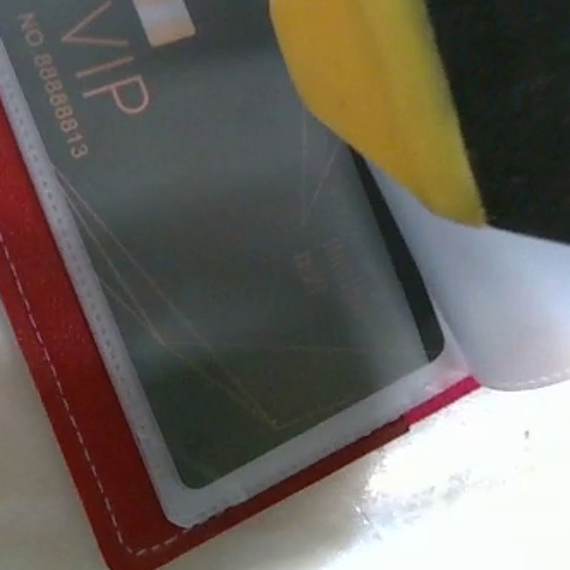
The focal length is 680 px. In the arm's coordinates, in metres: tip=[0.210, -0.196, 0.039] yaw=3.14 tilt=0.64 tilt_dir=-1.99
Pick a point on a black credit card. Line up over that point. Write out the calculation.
Black credit card: at (213, 277)
Where the gripper would land: (223, 416)
Error right in the image ~ -0.002 m
Error up in the image ~ 0.022 m
Image right, in the arm's axes = (cos(yaw), sin(yaw)) = (cos(3.14), sin(3.14)) = (-1.000, 0.002)
Image up, in the arm's axes = (-sin(yaw), cos(yaw)) = (-0.002, -1.000)
Move = error right * image right + error up * image up = -0.002 * (-1.000, 0.002) + 0.022 * (-0.002, -1.000) = (0.002, -0.022) m
Goal = tip + move = (0.210, -0.196) + (0.002, -0.022) = (0.212, -0.218) m
Length of the move = sqrt(0.002**2 + (-0.022)**2) = 0.022 m
Lined up to begin with (within 0.02 m)? 0.022 >= 0.02, so no
